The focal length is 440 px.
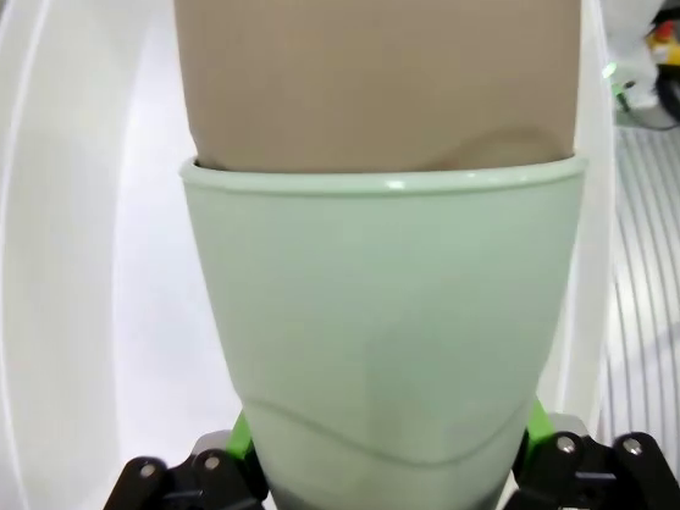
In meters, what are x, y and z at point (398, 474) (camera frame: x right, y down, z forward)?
(0.011, 0.041, 0.076)

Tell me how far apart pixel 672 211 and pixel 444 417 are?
2.304 ft

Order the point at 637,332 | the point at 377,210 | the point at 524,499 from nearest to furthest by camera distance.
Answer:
the point at 377,210 < the point at 524,499 < the point at 637,332

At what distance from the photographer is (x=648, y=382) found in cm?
46.7

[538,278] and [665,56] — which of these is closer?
[538,278]

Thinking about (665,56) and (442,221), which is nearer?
(442,221)

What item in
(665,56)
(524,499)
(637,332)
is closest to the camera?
(524,499)

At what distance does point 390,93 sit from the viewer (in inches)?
2.03

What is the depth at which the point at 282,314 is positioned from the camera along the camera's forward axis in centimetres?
6.5

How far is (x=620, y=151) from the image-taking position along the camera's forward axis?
0.587 metres

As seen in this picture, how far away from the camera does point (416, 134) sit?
5.4 centimetres

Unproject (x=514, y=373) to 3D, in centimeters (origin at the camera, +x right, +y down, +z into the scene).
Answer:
(3.0, 2.1, 7.1)

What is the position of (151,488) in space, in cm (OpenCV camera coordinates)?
(-4.2, 5.2, 8.2)

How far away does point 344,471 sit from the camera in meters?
0.077

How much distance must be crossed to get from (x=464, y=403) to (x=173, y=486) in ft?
0.228

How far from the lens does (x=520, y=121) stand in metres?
0.055

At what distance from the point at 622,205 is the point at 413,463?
0.631 m

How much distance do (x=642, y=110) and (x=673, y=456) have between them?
556 mm

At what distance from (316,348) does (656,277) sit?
0.637 m

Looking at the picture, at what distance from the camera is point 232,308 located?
72 millimetres

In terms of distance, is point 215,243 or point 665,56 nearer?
point 215,243

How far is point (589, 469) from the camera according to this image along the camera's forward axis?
0.268ft

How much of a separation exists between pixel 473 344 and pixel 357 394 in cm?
2.0
